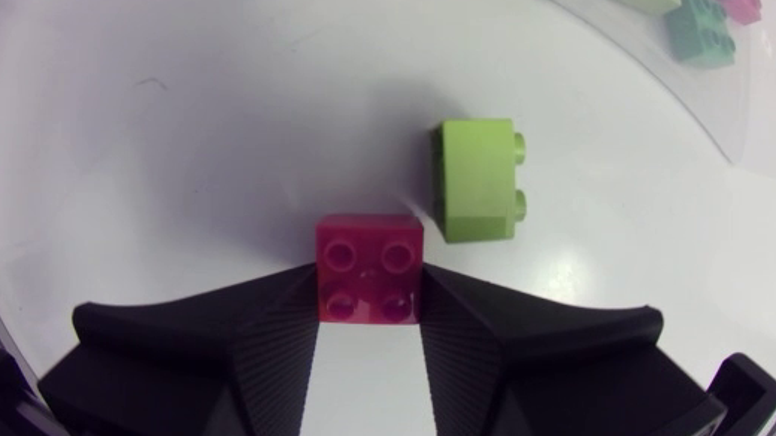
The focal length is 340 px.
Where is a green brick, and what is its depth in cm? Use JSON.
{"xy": [478, 145], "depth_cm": 8.2}
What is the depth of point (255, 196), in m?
0.12
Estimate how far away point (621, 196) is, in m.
0.11
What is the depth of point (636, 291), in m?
0.11
